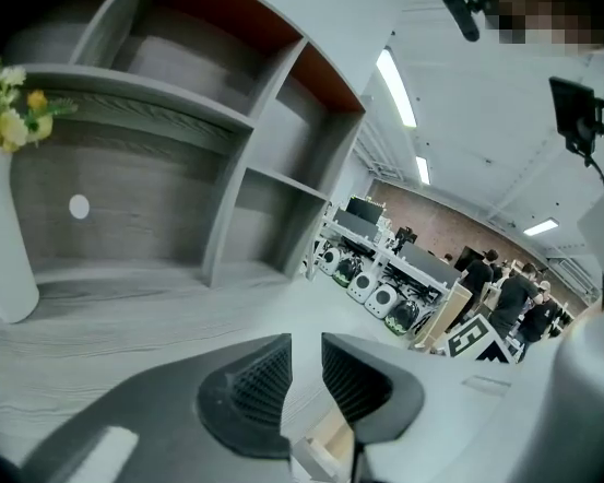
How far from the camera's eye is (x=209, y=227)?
0.359 meters

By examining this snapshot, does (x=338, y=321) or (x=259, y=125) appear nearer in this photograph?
(x=259, y=125)

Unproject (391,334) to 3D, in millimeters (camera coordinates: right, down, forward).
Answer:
(1075, 1106, 1646)

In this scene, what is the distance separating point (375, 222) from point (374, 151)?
2687 millimetres

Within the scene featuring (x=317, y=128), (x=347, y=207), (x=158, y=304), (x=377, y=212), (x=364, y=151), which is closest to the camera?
(x=158, y=304)

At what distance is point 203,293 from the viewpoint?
0.311 m

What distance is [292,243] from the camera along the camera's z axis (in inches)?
20.86

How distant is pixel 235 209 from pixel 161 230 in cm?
19.2

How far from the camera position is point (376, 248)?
2245 mm

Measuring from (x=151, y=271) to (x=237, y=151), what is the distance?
317 millimetres

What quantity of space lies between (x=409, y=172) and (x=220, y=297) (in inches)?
209.15

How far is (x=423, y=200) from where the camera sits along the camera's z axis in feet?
13.872

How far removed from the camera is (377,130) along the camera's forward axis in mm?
2924

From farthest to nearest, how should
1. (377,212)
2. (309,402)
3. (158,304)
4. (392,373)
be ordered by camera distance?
(377,212) > (158,304) > (309,402) > (392,373)

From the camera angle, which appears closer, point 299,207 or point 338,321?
point 338,321

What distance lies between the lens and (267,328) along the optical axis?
29.8cm

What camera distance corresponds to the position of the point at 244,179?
0.405 m

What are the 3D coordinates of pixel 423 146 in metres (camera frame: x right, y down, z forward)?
(2.462, -1.985, 2.707)

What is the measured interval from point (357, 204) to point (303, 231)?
2.411 metres

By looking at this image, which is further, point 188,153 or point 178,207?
point 178,207

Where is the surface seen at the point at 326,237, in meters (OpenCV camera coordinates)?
(0.457, -0.075, 3.120)

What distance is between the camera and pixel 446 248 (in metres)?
3.736

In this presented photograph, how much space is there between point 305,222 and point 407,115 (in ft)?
7.556
